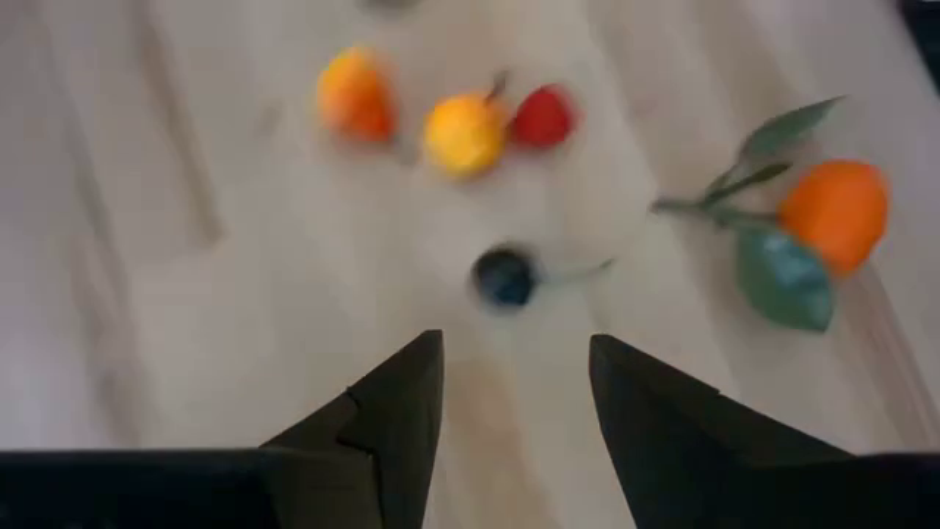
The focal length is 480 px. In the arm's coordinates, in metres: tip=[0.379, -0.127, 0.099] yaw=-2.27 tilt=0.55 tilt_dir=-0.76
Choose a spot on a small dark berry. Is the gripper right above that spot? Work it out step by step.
Small dark berry: at (504, 275)
Where the gripper would land: (492, 357)
Error right in the picture: about 0.003 m
Error up in the picture: about 0.029 m
Picture right, in the arm's axes = (cos(yaw), sin(yaw)) = (cos(-2.27), sin(-2.27)) = (-0.644, -0.765)
Picture up, in the arm's axes = (-sin(yaw), cos(yaw)) = (0.765, -0.644)
Move = error right * picture right + error up * picture up = 0.003 * (-0.644, -0.765) + 0.029 * (0.765, -0.644) = (0.020, -0.021) m
New position = tip + move = (0.379, -0.127) + (0.020, -0.021) = (0.399, -0.148) m
Distance to move = sqrt(0.020^2 + (-0.021)^2) = 0.029 m
Lined up (within 0.02 m)? 0.029 >= 0.02, so no
